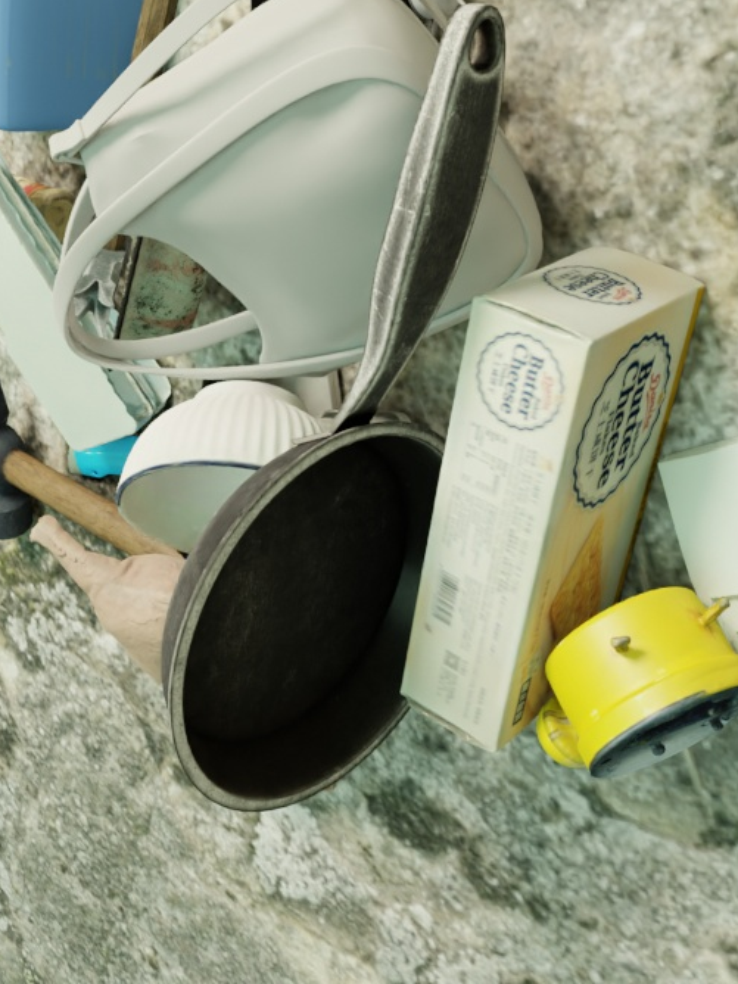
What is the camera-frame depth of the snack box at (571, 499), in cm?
60.6
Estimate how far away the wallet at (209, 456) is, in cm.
77.2
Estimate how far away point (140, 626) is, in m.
0.73
